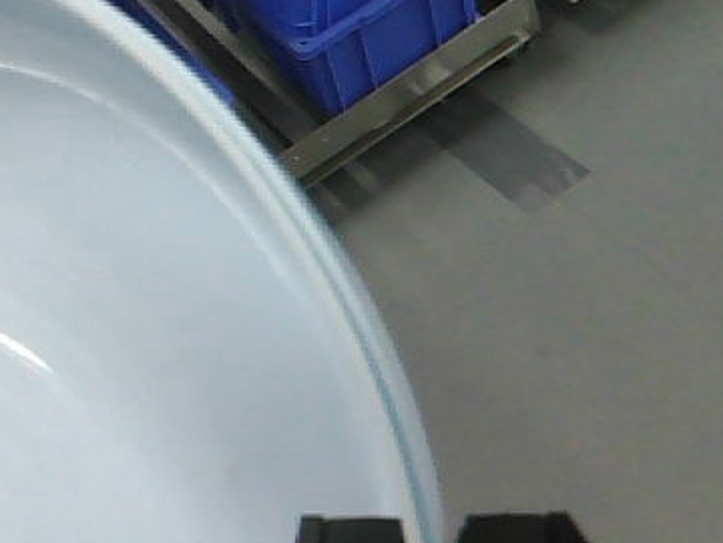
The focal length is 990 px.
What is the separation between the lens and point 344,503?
0.137 metres

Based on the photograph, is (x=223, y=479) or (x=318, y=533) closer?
(x=318, y=533)

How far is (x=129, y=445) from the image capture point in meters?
0.162

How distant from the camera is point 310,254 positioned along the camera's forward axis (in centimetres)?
12.2

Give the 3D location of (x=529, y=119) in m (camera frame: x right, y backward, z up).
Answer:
(0.288, -1.701, 0.260)

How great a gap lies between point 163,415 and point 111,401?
1.0 cm

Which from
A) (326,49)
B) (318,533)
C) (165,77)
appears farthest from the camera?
(326,49)

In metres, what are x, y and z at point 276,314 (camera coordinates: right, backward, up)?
(-0.012, -0.143, -0.006)

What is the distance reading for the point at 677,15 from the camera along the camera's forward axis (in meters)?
1.726

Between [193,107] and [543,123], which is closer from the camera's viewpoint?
[193,107]

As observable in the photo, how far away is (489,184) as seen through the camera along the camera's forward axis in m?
1.655

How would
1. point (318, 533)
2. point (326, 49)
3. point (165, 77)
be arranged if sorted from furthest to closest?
point (326, 49) → point (165, 77) → point (318, 533)

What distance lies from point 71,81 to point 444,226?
4.898 feet

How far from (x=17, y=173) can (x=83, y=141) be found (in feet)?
0.050

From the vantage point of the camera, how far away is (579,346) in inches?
56.82

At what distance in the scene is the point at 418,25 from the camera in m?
1.521

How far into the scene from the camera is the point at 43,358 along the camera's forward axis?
0.547ft

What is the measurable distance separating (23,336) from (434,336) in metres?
1.352

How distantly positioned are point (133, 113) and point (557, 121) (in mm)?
1589

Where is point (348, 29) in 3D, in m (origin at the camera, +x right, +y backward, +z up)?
(-0.017, -1.440, 0.345)

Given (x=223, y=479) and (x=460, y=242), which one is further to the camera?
(x=460, y=242)

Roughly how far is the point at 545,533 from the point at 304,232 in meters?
0.046

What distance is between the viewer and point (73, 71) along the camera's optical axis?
15.0cm
